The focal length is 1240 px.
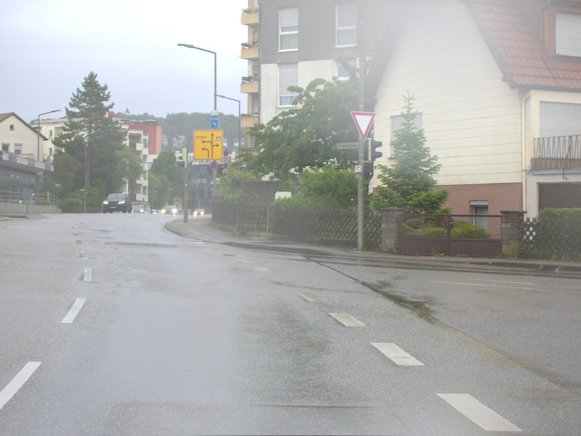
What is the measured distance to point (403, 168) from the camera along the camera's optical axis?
32.8 metres

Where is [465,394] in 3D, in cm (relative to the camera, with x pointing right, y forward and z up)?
(137, 978, -137)

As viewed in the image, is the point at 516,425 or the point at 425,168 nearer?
the point at 516,425

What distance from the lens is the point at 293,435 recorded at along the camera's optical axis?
7936mm

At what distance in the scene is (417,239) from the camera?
30.8m

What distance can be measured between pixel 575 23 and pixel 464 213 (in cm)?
601

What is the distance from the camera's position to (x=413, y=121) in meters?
37.6

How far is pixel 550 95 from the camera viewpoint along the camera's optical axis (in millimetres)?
32666

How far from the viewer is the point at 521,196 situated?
33.0 meters

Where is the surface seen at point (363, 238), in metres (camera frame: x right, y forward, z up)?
(1.92, 32.65, -0.55)

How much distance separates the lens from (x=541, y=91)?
32463 mm

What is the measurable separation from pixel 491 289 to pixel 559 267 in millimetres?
7093

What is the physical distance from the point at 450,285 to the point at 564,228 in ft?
28.5

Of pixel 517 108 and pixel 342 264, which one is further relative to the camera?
pixel 517 108

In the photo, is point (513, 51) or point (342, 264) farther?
point (513, 51)

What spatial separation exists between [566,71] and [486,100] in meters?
2.34

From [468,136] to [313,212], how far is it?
4914 millimetres

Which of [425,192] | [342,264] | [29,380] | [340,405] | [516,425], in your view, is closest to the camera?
[516,425]

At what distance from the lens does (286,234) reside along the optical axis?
3572cm

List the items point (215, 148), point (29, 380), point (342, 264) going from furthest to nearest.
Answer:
point (215, 148)
point (342, 264)
point (29, 380)

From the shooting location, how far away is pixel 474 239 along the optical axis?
29.8 meters

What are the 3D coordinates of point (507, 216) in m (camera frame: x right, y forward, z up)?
(5.09, 29.20, 0.05)

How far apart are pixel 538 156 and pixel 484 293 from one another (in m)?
14.6
